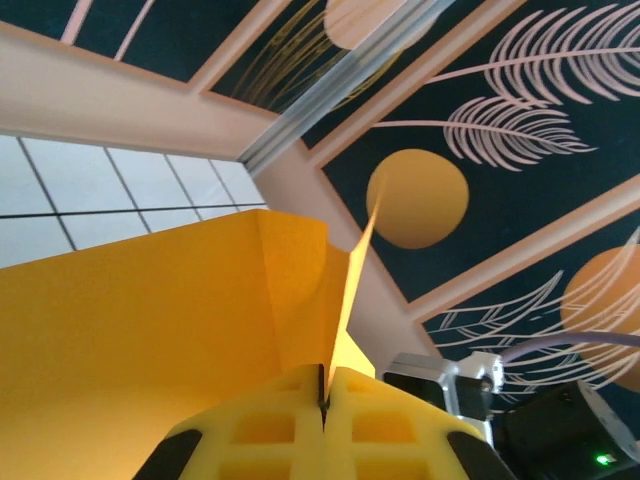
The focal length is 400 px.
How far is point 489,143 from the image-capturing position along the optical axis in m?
0.652

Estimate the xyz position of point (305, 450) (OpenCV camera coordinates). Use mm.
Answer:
(-2, 31, 59)

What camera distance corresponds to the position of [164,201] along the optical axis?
1.762 feet

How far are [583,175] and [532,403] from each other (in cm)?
45.5

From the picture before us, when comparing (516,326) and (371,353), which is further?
(371,353)

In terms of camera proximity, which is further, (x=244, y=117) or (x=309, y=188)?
(x=309, y=188)

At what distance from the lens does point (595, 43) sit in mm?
577

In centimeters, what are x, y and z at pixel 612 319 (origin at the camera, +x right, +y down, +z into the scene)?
(45.3, 11.9, 60.2)

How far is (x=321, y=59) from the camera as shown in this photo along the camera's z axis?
66.3 cm

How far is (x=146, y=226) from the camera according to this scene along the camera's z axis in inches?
19.13

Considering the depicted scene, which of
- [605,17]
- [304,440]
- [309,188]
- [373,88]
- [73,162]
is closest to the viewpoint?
[304,440]

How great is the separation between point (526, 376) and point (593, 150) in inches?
14.78

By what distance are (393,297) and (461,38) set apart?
0.460 meters

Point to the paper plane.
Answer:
(151, 330)

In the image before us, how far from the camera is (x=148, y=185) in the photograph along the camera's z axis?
0.529 metres

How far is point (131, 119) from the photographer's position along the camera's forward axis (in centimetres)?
51.9

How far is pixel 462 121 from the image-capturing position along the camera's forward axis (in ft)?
2.183

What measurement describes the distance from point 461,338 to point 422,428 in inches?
27.07
